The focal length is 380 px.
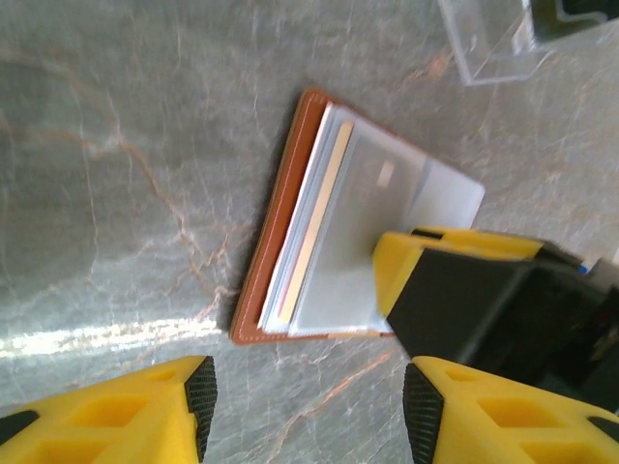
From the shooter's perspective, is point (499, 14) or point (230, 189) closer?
point (230, 189)

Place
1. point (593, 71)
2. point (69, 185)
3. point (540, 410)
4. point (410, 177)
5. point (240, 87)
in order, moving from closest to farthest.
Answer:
point (540, 410) < point (69, 185) < point (240, 87) < point (410, 177) < point (593, 71)

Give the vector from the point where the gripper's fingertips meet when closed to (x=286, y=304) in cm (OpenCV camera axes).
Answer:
(-0.9, -0.4, 6.9)

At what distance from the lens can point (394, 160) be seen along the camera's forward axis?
0.18m

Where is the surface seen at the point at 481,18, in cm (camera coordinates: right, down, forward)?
(9.4, -11.4, 20.0)

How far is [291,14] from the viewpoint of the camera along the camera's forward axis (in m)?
0.13

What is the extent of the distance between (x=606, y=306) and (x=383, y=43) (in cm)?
13.0

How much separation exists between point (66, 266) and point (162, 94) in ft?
0.19

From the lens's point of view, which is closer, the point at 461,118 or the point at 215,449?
the point at 215,449

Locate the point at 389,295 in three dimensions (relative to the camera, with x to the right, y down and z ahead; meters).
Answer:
(0.035, 0.026, 0.157)

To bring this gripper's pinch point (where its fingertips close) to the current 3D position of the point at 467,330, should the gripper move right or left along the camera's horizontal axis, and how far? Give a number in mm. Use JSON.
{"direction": "right", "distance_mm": 57}

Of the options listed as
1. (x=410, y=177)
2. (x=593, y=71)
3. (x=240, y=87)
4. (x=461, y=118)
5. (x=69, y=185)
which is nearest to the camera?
(x=69, y=185)

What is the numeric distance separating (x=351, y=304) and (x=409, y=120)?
96mm

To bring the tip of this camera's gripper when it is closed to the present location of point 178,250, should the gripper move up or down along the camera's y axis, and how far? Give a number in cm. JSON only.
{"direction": "up", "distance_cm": 2.8}

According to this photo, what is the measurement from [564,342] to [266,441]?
14.2 centimetres

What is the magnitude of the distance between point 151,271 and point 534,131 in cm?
28.1

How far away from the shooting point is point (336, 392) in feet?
0.71

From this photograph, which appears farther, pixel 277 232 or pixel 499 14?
pixel 499 14

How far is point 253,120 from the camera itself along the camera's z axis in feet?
0.45

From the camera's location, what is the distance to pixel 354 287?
0.18 metres

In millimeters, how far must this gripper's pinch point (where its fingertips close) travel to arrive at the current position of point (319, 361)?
110

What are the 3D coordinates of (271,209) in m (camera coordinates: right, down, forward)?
(-0.013, -0.009, 0.148)

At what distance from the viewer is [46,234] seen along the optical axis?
10.6cm

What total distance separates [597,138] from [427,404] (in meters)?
0.41

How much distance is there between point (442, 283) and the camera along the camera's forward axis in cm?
14.1

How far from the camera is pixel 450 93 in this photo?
0.664ft

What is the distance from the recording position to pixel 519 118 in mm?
259
